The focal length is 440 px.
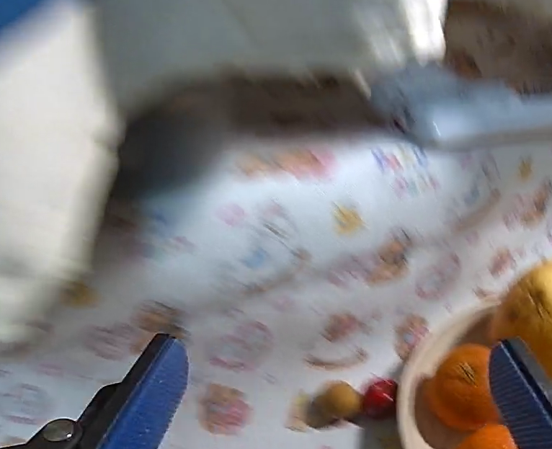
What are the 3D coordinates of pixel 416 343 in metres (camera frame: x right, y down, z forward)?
(0.093, 0.080, 0.279)

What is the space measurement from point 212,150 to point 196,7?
3.33 inches

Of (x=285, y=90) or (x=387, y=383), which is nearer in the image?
(x=387, y=383)

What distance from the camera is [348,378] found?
0.857 ft

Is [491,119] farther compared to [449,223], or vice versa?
[449,223]

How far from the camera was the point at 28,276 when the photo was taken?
0.07m

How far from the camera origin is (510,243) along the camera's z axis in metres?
0.28

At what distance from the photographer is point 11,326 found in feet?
0.23

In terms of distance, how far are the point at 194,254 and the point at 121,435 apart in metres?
0.12

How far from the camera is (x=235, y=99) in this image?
26.9 cm

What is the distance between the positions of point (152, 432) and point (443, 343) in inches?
8.37

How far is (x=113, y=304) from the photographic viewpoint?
188 millimetres

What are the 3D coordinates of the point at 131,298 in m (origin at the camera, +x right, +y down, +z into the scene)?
(-0.065, 0.032, 0.189)

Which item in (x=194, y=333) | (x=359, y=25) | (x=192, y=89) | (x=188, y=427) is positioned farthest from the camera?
(x=188, y=427)

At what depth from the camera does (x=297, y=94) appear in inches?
10.81

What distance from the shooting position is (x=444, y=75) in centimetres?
30.2

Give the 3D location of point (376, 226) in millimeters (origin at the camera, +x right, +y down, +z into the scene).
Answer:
(51, 1, 222)

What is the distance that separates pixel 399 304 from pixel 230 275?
11.7 cm

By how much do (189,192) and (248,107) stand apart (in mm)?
97

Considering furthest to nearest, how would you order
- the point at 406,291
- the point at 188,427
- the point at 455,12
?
1. the point at 455,12
2. the point at 406,291
3. the point at 188,427

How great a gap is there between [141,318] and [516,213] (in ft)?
0.79

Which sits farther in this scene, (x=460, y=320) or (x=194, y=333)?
(x=460, y=320)

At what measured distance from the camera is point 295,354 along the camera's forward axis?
0.815 ft
